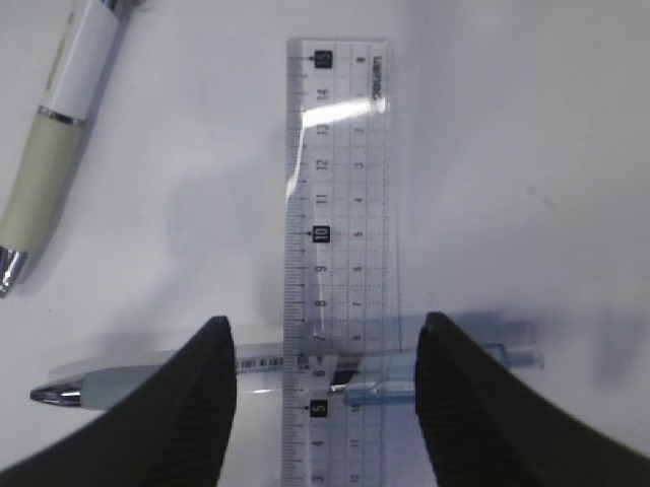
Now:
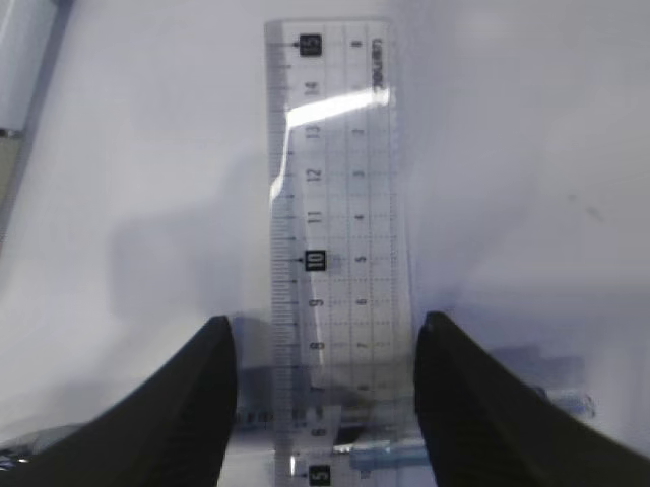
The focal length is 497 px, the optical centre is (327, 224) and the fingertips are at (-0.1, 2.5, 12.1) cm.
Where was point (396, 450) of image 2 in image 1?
[381, 391]
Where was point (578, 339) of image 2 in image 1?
[532, 306]
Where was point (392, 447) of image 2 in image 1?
[378, 388]
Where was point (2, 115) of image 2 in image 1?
[71, 106]
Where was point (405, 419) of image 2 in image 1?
[390, 365]
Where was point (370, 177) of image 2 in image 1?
[367, 168]
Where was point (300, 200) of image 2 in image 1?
[310, 184]
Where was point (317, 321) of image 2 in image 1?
[321, 283]
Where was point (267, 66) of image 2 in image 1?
[288, 75]
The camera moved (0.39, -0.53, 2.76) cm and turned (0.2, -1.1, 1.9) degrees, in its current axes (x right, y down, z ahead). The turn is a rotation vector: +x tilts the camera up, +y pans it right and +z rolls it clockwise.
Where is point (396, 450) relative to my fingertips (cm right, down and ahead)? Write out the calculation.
Match in image 1: (381, 391)
Lens distortion: small
Corrected for the turn = (381, 391) rotated by (-0.2, 1.1, -1.9) degrees = (396, 391)
Disparity in y = 391 − 450 = -59 px
Pixels from centre = 391 − 224 = 167 px
Depth = (focal length × move down − pixels from centre × move ahead) / disparity = (497 × (-0.53) − 167 × 2.76) / (-59) = (-263.41 − 460.92) / (-59) = -724.33 / (-59) = 12.3 cm
Right of the camera = (x − centre x) × depth / focal length = (396 − 327) × 12.3 / 497 = 1.7 cm
Down from the camera = (y − centre y) × depth / focal length = (450 − 224) × 12.3 / 497 = 5.6 cm
Offset = (right, down, depth) − fingertips = (1.7, 5.6, 12.3) − (-0.1, 2.5, 12.1) = (1.8, 3.1, 0.2) cm
Would closing now pinch that exact spot? no
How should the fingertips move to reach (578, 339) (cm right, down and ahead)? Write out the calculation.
Match in image 1: (532, 306)
Lens distortion: small
Corrected for the turn = (532, 306) rotated by (-0.2, 1.1, -1.9) degrees = (546, 301)
Disparity in y = 301 − 339 = -38 px
Pixels from centre = 301 − 224 = 77 px
Depth = (focal length × move down − pixels from centre × move ahead) / disparity = (497 × (-0.53) − 77 × 2.76) / (-38) = (-263.41 − 212.52) / (-38) = -475.93 / (-38) = 12.5 cm
Right of the camera = (x − centre x) × depth / focal length = (578 − 327) × 12.5 / 497 = 6.3 cm
Down from the camera = (y − centre y) × depth / focal length = (339 − 224) × 12.5 / 497 = 2.9 cm
Offset = (right, down, depth) − fingertips = (6.3, 2.9, 12.5) − (-0.1, 2.5, 12.1) = (6.4, 0.4, 0.4) cm
Would closing now pinch that exact spot? no
